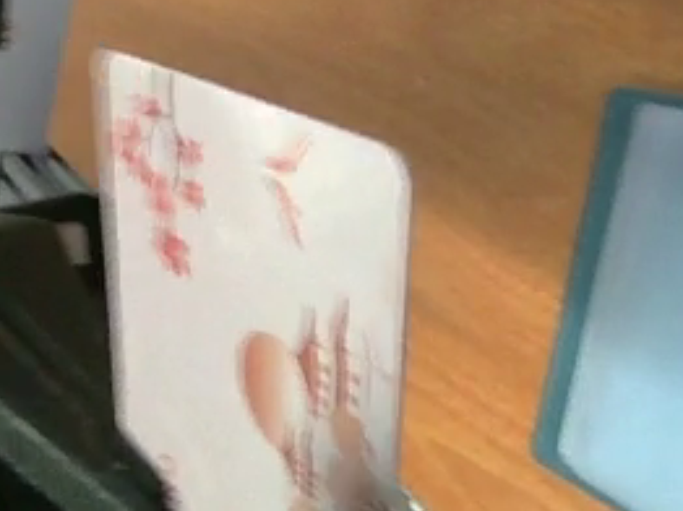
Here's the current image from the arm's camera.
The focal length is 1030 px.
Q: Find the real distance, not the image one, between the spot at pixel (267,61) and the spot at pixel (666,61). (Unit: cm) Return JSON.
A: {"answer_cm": 20.2}
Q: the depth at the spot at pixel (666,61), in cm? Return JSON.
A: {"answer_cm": 26.0}
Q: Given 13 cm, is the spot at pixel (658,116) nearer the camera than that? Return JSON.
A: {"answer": false}
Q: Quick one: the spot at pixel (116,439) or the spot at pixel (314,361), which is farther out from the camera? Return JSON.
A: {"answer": "spot at pixel (116,439)"}
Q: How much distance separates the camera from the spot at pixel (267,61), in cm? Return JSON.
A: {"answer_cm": 42.5}
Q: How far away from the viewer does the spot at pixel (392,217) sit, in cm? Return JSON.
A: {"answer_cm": 8.6}
